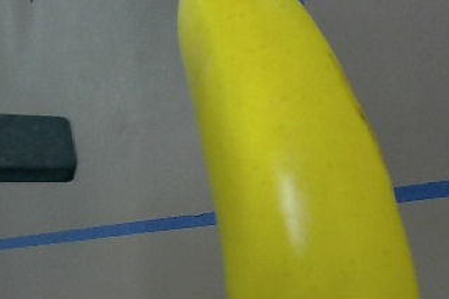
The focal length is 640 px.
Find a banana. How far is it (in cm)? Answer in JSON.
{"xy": [319, 263], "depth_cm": 10.4}
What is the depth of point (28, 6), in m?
0.677
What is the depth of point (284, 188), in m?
0.110
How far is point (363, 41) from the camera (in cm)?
44.6
